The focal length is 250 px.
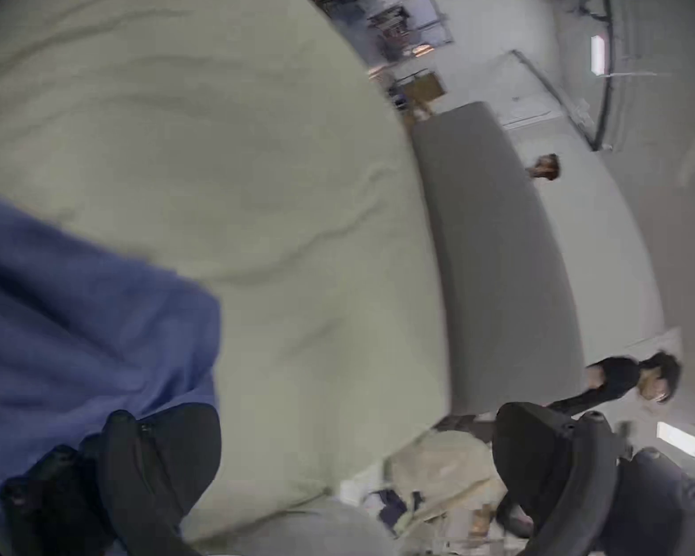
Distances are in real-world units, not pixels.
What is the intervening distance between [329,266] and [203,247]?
0.189 metres

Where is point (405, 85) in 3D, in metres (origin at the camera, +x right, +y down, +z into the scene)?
(1.182, -4.032, 4.200)

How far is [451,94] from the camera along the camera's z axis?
601.1 centimetres

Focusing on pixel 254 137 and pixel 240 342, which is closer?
pixel 240 342

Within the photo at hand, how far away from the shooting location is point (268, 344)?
0.238 m

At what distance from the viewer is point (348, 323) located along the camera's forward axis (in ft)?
1.211

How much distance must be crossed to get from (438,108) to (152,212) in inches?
350.33

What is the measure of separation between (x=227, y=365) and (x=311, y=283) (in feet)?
0.491

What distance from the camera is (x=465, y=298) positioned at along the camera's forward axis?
83.9 centimetres

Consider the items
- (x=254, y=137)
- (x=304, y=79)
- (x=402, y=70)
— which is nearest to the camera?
(x=254, y=137)

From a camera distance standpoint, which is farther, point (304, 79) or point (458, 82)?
point (458, 82)

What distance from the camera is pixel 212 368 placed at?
181 millimetres

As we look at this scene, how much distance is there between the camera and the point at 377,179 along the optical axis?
2.030 feet

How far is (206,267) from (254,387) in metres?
0.117

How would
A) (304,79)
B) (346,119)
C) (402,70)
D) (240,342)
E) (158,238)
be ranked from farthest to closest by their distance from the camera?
(402,70) > (346,119) > (304,79) > (240,342) > (158,238)

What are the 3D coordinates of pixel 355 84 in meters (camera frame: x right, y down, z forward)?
(0.022, -0.670, 0.708)

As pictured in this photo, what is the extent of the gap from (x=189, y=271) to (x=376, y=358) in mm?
330

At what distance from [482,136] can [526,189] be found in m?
0.381

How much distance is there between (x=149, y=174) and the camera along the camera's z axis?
0.156 meters

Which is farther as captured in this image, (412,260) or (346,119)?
(412,260)

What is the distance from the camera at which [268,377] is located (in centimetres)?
22.9

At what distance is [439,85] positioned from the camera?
4082 millimetres

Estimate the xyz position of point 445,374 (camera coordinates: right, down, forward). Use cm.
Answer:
(31.1, 30.8, 72.8)
